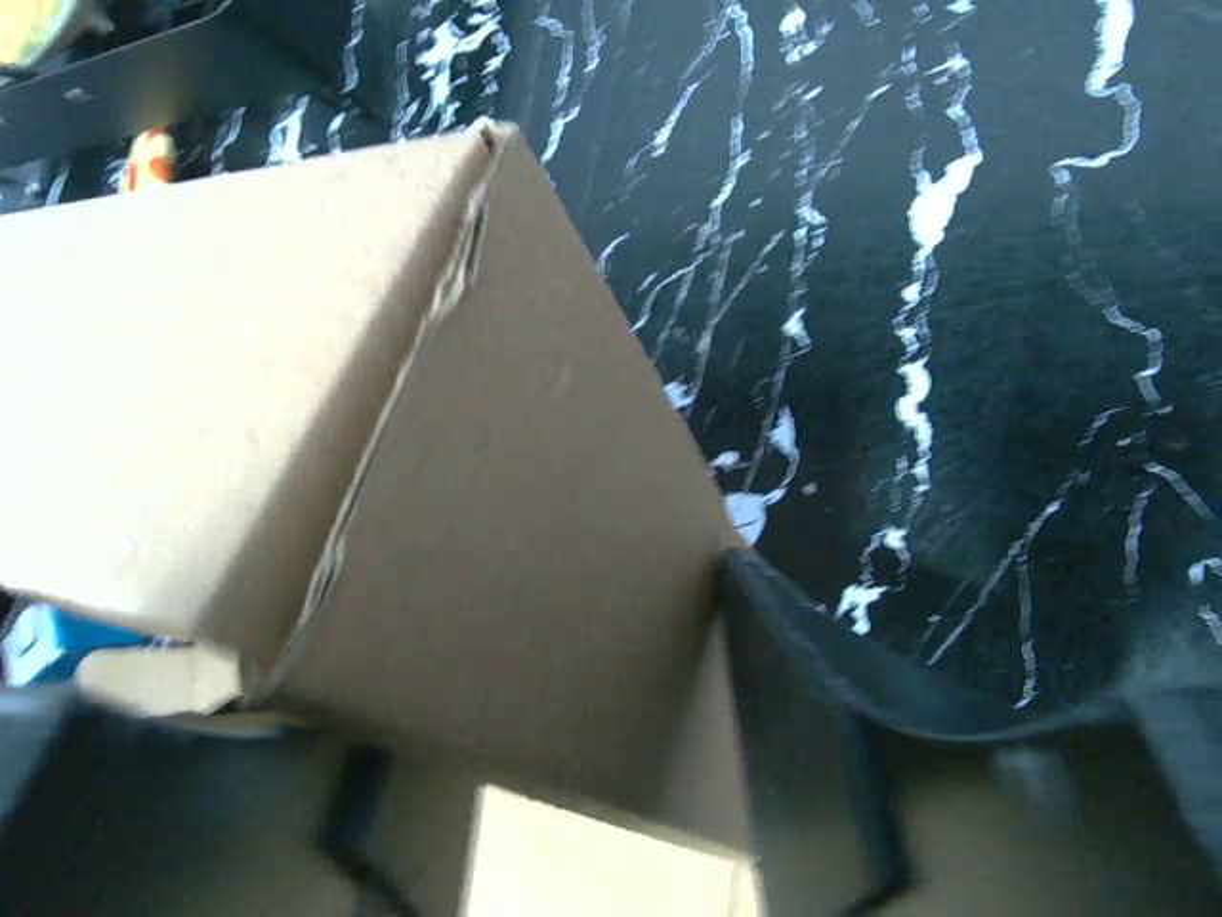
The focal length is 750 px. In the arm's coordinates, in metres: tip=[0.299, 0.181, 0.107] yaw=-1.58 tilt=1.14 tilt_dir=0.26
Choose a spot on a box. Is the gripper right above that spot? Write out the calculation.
Box: pixel (354, 428)
Where the gripper would land: (609, 564)
Offset right in the picture ≈ 0.021 m (measured parallel to the ground, though from here the point appears left of the landing spot)
Offset up in the picture ≈ 0.008 m
Picture right, in the arm's axes = (cos(yaw), sin(yaw)) = (cos(-1.58), sin(-1.58)) = (-0.009, -1.000)
Picture up, in the arm's axes = (-sin(yaw), cos(yaw)) = (1.000, -0.009)
Move = offset right × picture right + offset up × picture up = 0.021 × (-0.009, -1.000) + 0.008 × (1.000, -0.009) = (0.008, -0.021) m
New position = tip + move = (0.299, 0.181) + (0.008, -0.021) = (0.307, 0.160) m
Length of the move = √(0.008² + (-0.021)²) = 0.022 m
Lined up (within 0.02 m)? 0.022 ≥ 0.02, so no
